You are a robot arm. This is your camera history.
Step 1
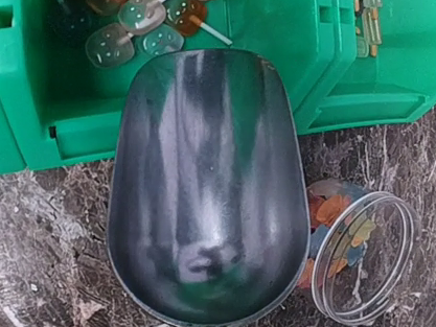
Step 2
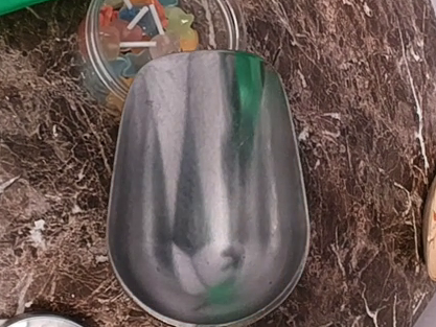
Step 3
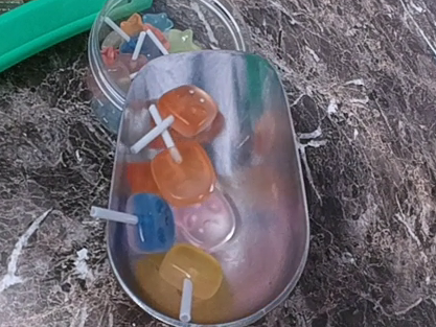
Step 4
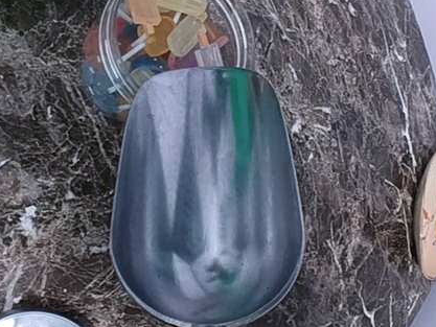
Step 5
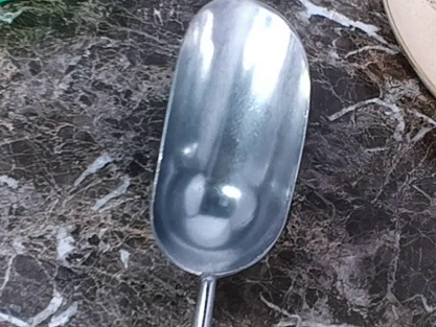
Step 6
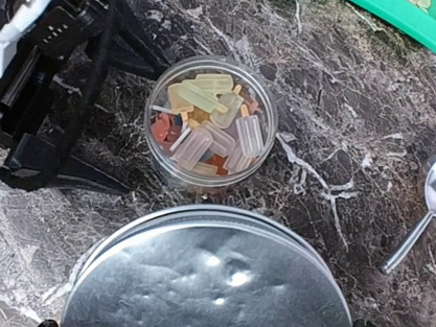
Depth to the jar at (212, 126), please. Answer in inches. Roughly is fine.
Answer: 9 inches
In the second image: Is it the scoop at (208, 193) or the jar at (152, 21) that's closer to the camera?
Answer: the scoop
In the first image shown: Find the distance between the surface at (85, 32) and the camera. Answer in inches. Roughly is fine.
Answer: 6 inches
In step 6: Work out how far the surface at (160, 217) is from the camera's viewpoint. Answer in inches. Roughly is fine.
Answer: 4 inches
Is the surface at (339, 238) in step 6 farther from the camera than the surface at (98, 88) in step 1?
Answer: yes
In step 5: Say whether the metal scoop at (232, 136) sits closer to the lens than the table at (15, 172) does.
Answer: yes
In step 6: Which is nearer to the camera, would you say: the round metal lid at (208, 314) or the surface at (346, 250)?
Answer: the round metal lid at (208, 314)
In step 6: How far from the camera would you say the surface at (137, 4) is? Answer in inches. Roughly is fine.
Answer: 12 inches
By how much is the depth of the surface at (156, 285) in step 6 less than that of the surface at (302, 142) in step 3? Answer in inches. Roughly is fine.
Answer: 7 inches
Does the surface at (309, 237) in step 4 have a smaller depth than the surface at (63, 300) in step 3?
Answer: no
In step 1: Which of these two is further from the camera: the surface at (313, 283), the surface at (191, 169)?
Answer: the surface at (313, 283)
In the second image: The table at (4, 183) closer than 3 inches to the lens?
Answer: no
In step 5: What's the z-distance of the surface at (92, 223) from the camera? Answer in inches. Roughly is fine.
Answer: 7 inches
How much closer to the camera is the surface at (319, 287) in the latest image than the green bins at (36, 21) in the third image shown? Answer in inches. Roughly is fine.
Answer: 3 inches
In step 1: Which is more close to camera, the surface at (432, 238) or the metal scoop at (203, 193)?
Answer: the metal scoop at (203, 193)
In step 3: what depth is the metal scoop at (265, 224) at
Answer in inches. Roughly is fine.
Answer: 4 inches
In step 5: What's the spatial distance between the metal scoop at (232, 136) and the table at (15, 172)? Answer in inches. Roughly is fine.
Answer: 5 inches
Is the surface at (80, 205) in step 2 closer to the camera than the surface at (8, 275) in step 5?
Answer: no
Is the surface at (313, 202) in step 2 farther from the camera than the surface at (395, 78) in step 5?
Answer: yes
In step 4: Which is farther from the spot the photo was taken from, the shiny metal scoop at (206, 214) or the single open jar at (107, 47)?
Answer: the single open jar
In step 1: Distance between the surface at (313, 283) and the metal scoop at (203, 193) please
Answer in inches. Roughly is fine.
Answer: 5 inches
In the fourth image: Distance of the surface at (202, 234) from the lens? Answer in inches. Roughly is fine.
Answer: 4 inches
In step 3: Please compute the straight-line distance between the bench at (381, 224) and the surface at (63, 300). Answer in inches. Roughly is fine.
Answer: 10 inches
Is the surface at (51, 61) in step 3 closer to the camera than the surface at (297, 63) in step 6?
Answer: yes
